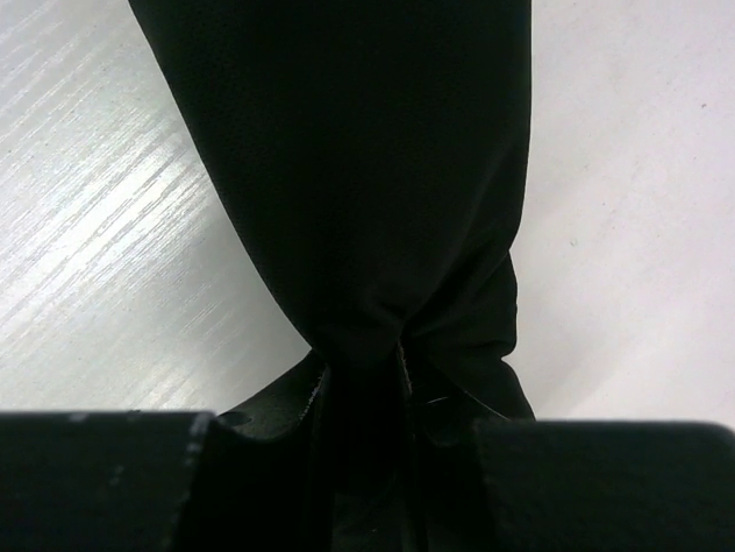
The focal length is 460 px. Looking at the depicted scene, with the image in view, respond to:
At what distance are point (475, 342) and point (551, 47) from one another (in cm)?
10.9

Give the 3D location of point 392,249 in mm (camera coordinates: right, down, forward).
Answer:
(7, -8, 130)

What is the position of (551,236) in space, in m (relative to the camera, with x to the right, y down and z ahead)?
(0.074, -0.016, 0.184)

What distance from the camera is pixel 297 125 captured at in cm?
11.5

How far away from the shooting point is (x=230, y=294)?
155mm

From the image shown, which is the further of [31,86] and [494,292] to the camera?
[494,292]

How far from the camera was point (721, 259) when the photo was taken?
0.213 metres

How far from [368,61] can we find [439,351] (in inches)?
3.68

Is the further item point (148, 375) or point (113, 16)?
point (148, 375)

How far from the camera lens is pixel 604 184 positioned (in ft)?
0.603

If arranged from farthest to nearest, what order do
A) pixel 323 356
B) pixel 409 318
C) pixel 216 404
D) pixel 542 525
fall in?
pixel 216 404 > pixel 409 318 > pixel 323 356 > pixel 542 525

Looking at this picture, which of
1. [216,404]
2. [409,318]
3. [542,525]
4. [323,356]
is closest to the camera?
[542,525]

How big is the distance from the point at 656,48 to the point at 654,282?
97mm

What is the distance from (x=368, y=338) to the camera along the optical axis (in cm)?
11.9

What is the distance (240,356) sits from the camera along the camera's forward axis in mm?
162

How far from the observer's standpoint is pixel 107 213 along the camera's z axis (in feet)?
0.455

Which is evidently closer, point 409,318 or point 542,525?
point 542,525

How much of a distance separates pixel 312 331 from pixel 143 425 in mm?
85

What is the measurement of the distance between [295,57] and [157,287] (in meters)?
0.084

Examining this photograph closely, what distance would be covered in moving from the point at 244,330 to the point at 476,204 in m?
0.089

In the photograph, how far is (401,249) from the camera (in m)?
0.131

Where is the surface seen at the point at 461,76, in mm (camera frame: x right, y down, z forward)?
(28, -59, 135)

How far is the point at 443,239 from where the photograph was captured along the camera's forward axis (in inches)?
5.54
